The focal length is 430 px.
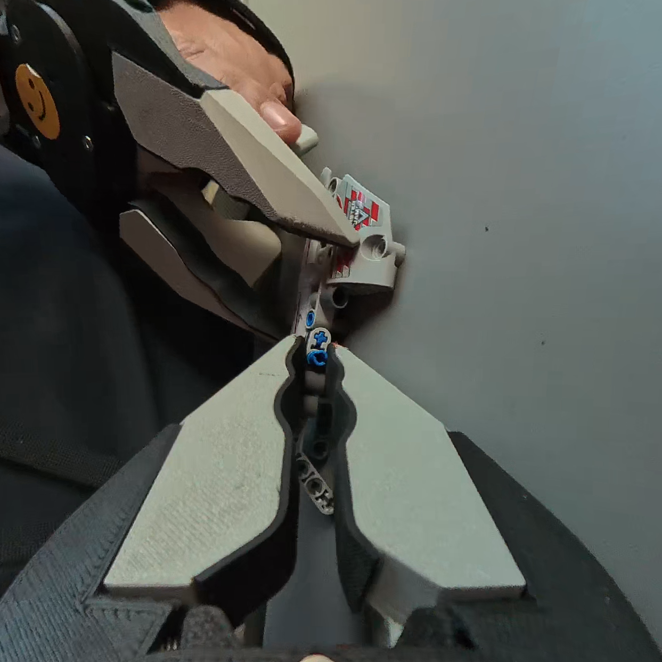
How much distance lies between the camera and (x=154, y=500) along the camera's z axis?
7.3 centimetres

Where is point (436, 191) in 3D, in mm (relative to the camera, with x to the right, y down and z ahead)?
(32, -41, 140)

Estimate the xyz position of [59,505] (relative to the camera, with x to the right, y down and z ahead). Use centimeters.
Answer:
(-15.1, 9.7, 22.0)

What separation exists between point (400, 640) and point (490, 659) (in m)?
0.012

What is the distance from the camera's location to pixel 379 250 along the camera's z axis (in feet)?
0.488

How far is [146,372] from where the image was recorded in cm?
25.5

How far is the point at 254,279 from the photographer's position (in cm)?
20.6

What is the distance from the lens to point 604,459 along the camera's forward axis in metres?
0.083

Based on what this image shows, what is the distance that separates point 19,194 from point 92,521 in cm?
22.2

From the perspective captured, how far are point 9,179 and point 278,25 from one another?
0.189 m

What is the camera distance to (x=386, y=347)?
14.4cm

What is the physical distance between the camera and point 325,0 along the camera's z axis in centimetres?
24.3

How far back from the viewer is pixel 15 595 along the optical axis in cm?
5.6

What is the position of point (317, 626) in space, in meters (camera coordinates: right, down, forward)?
(-0.005, 0.107, 0.141)

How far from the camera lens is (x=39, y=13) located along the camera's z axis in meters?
0.160
